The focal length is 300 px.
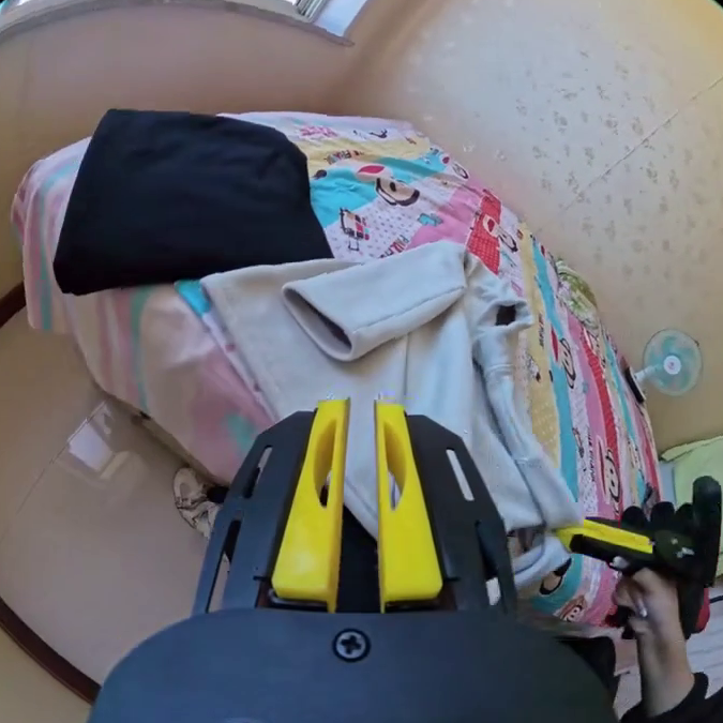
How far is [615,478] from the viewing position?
616mm

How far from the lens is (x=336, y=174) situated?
1.832 feet

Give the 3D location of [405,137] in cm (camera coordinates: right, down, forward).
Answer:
(17.6, -95.3, 109.9)

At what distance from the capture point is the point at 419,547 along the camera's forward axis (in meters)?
0.064

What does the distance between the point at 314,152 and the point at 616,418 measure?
3.954 ft

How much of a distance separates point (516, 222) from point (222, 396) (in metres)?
1.508

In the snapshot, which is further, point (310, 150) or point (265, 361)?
point (310, 150)

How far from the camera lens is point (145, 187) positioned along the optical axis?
0.257 m

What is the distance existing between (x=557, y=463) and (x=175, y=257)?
635 millimetres

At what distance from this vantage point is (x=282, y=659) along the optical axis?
1.41 inches

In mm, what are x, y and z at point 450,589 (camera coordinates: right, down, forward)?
(21, 52, 55)

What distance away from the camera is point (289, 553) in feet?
0.204

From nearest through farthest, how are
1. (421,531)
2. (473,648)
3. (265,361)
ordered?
(473,648) → (421,531) → (265,361)

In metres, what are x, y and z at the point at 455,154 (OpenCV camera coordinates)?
(0.462, -1.066, 1.323)

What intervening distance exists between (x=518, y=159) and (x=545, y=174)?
0.149m

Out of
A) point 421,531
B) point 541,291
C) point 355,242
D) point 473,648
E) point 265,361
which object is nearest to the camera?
point 473,648

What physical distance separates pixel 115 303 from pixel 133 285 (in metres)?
0.030

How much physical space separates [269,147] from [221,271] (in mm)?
287

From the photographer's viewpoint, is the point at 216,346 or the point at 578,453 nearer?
the point at 216,346

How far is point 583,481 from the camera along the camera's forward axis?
0.508 m

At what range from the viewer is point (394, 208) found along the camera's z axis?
2.039 ft

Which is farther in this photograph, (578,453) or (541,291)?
(541,291)

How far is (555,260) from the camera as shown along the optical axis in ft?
4.482
